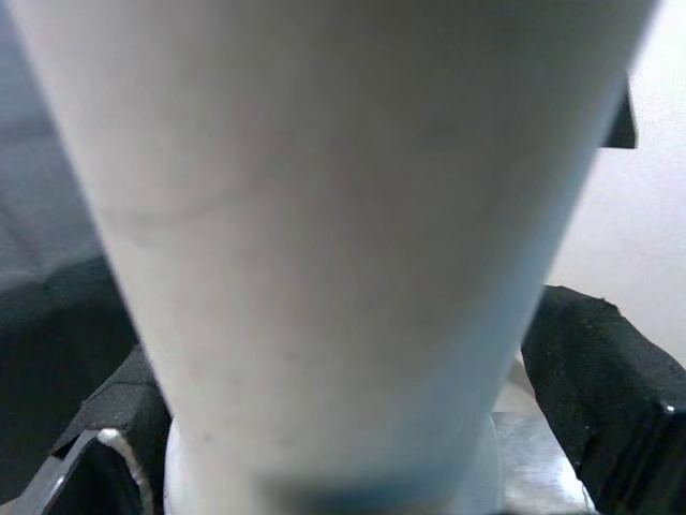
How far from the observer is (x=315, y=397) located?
0.056 meters

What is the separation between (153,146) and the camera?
4.6cm

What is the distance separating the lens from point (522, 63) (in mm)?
46

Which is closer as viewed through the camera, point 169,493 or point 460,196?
point 460,196

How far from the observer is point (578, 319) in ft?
0.247

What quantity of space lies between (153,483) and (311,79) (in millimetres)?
65

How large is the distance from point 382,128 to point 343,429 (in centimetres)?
4.0

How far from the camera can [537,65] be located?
0.047m

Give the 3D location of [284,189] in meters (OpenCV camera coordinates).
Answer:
(-0.006, -0.007, 0.044)

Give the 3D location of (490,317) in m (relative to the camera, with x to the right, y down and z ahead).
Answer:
(0.024, 0.010, 0.071)

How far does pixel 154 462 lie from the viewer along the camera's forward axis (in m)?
0.067

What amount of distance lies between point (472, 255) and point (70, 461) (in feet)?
0.196

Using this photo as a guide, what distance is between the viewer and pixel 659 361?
0.065 meters

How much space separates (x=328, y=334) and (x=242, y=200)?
1.9 cm

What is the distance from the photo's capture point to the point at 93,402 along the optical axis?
0.067 m

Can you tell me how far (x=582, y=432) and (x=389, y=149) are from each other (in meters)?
0.060

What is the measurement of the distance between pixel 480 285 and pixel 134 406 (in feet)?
0.179

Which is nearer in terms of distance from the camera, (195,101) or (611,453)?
(195,101)

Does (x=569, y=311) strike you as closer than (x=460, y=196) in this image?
No

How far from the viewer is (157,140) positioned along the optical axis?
46 millimetres

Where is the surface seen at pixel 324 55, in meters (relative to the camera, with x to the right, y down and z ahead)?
(-0.002, -0.019, 0.039)
